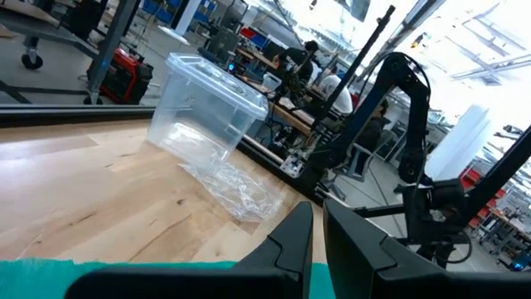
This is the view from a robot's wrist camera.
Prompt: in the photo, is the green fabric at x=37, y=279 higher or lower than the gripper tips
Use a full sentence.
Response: The green fabric at x=37, y=279 is lower in the photo.

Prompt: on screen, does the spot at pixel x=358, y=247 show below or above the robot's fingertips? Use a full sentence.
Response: The spot at pixel x=358, y=247 appears below the robot's fingertips in the photo.

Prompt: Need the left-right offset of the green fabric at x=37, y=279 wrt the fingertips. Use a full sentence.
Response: The left/right displacement of the green fabric at x=37, y=279 relative to the tool tip is 21 cm to the left.

